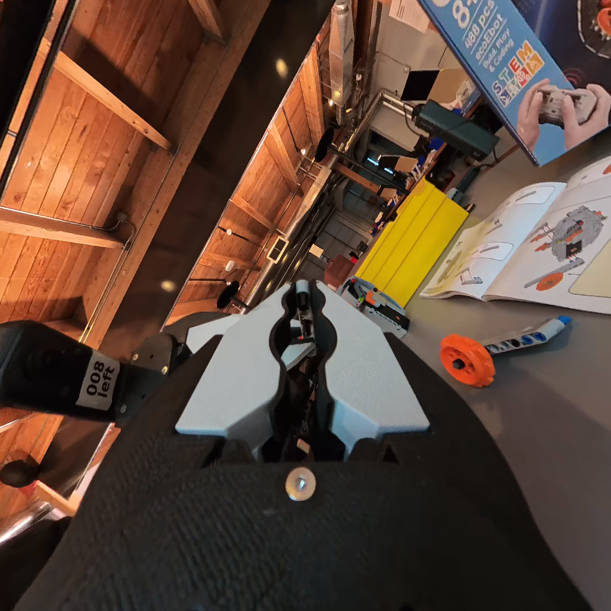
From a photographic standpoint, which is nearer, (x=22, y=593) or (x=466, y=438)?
(x=466, y=438)

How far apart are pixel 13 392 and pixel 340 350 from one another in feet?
0.570

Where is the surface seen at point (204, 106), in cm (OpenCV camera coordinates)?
(-111.1, -217.8, 280.9)

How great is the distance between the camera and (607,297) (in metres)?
0.135

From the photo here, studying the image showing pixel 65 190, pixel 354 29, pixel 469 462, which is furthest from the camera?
pixel 354 29

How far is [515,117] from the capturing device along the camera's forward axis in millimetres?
240

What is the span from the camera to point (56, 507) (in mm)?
3487

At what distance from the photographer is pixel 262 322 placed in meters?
0.101

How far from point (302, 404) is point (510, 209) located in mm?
288

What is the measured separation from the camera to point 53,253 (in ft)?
8.634

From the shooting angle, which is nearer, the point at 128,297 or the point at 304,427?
the point at 304,427

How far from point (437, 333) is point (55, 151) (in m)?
3.225

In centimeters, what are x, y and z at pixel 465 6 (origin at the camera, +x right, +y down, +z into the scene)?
(13.8, -25.9, 22.2)

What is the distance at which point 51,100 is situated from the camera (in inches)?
77.49

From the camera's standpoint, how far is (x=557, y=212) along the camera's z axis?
0.668ft

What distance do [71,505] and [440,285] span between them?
5388mm

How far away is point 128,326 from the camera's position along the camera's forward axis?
10.682 feet
